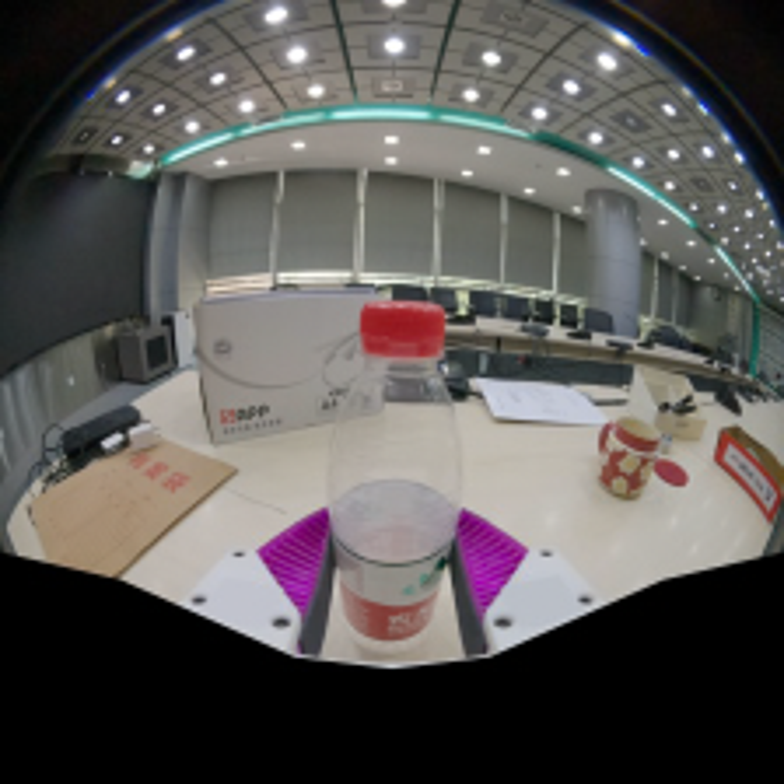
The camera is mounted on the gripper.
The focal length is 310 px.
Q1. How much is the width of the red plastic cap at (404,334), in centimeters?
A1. Looks like 1.9 centimeters.

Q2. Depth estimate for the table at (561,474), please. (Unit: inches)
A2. The camera is 15.0 inches from the table at (561,474).

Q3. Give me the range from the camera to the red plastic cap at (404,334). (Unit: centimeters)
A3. I'd estimate 10.0 centimeters.

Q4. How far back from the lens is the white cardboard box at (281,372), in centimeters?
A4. Approximately 44.3 centimeters.

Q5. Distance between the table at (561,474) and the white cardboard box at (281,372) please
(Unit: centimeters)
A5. My estimate is 44.2 centimeters.

